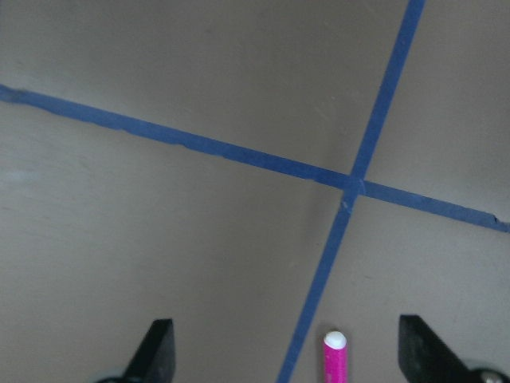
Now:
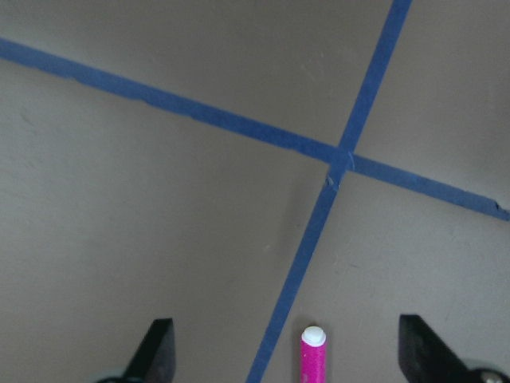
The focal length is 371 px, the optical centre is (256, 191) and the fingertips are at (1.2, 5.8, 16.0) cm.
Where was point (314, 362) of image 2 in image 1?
[336, 364]
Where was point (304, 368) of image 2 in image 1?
[328, 369]
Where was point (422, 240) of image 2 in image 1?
[429, 252]
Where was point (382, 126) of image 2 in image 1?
[388, 155]
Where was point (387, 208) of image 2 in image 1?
[396, 226]
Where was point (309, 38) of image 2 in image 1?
[321, 84]
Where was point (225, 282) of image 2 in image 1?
[255, 295]
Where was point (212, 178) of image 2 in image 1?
[241, 206]
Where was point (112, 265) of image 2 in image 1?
[158, 284]
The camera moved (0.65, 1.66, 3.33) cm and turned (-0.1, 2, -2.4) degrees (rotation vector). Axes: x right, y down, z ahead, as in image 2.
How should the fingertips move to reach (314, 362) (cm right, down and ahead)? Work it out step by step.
Same point in image 1: (336, 364)
Lens distortion: small
Without the rotation = (336, 364) rotated by (0.1, -2, 2.4) degrees = (315, 365)
Parallax in y = 365 − 362 = 3 px, too small to triangulate
Depth by eye ≈ 23.3 cm
Right of the camera = (x − centre x) × depth ÷ focal length = (314 − 256) × 23.3 ÷ 371 = 3.6 cm
Down from the camera = (y − centre y) × depth ÷ focal length = (362 − 191) × 23.3 ÷ 371 = 10.7 cm
Offset = (right, down, depth) − fingertips = (3.6, 10.7, 23.3) − (1.2, 5.8, 16.0) = (2.4, 4.9, 7.3) cm
Would the fingertips close on that exact spot? no
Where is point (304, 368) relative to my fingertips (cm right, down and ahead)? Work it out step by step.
Same point in image 1: (328, 369)
Lens distortion: small
Without the rotation = (328, 369) rotated by (0.1, -2, 2.4) degrees = (307, 370)
Parallax in x = 307 − 304 = 3 px, too small to triangulate
Depth by eye ≈ 23.7 cm
Right of the camera = (x − centre x) × depth ÷ focal length = (304 − 256) × 23.7 ÷ 371 = 3.1 cm
Down from the camera = (y − centre y) × depth ÷ focal length = (368 − 191) × 23.7 ÷ 371 = 11.3 cm
Offset = (right, down, depth) − fingertips = (3.1, 11.3, 23.7) − (1.2, 5.8, 16.0) = (1.9, 5.5, 7.7) cm
Would the fingertips close on that exact spot? no
